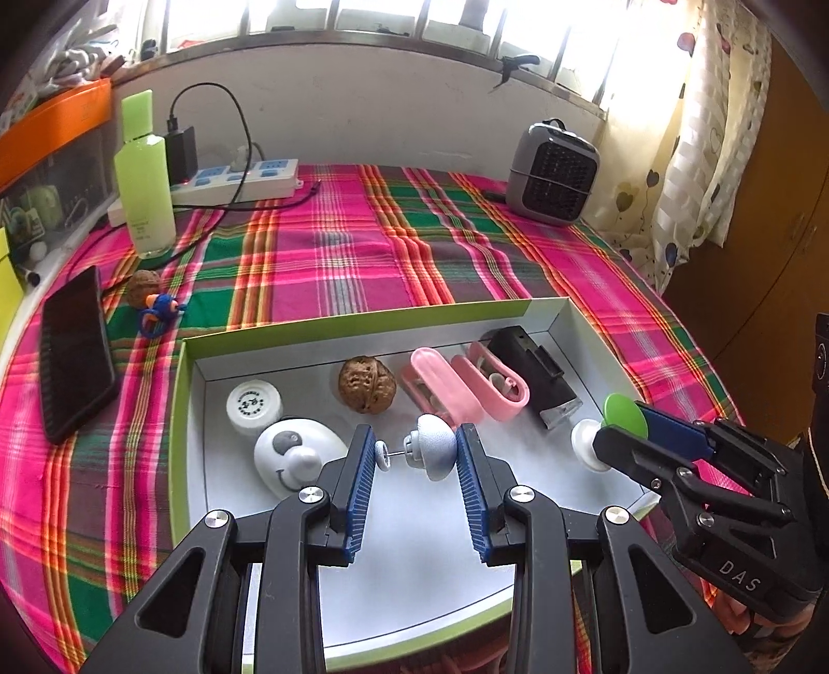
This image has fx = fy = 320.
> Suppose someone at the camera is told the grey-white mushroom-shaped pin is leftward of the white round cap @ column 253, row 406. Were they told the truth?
No.
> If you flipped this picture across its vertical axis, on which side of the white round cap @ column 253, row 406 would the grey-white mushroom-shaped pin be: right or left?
Left.
